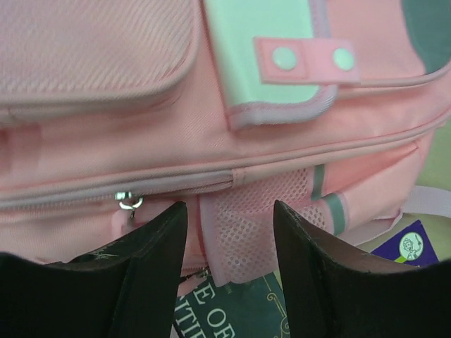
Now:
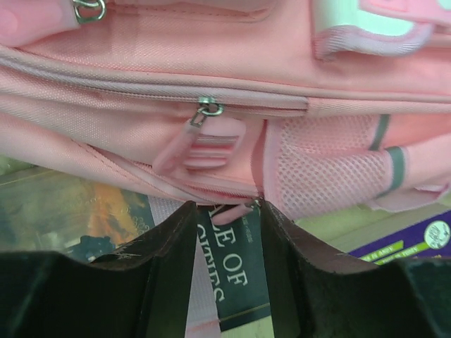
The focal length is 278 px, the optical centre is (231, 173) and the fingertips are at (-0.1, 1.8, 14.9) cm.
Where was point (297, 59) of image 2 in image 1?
[213, 137]
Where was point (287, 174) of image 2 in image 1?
[228, 241]
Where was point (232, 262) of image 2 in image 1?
[216, 317]
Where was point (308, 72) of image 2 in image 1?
[226, 145]
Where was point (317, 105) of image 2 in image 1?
[242, 175]
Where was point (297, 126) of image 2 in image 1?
[231, 193]
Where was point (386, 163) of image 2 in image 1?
[325, 213]
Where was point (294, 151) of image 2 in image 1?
[232, 216]
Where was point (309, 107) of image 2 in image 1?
[234, 178]
